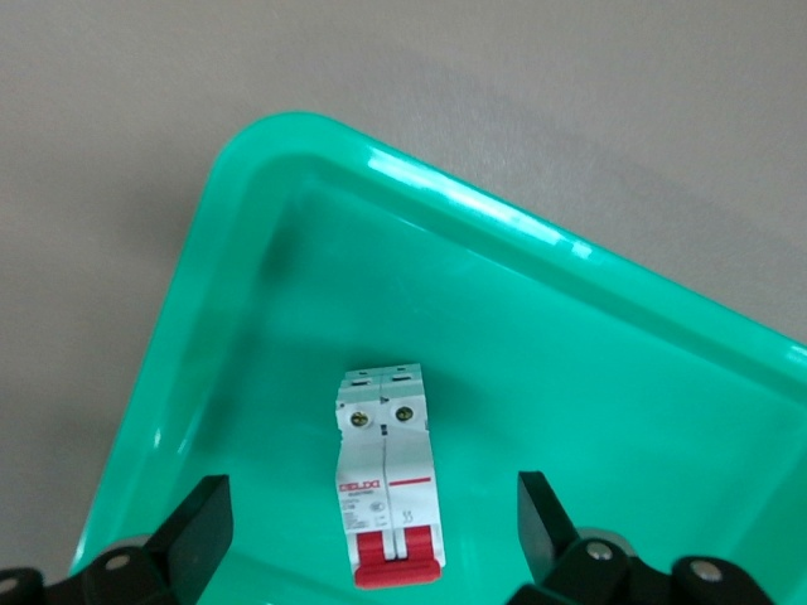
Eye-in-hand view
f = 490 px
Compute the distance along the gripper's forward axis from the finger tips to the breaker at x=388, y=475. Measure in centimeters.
0.7

